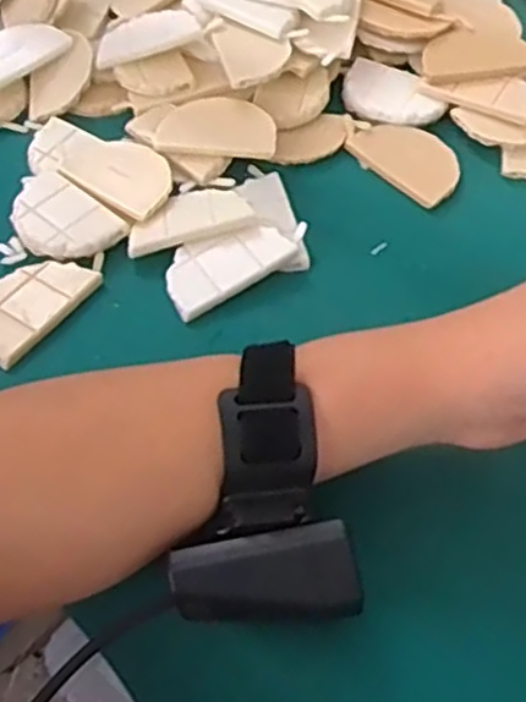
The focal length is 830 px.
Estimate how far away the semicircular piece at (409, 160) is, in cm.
47.9
